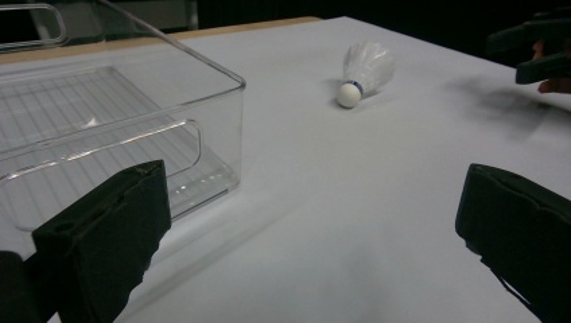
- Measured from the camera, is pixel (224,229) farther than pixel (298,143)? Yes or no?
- no
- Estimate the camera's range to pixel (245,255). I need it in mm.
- 171 mm
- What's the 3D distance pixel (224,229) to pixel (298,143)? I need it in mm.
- 113 mm
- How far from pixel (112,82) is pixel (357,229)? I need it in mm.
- 293 mm
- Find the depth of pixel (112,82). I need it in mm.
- 312 mm
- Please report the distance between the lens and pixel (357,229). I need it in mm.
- 196 mm
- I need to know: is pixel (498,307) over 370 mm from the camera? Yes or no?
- no
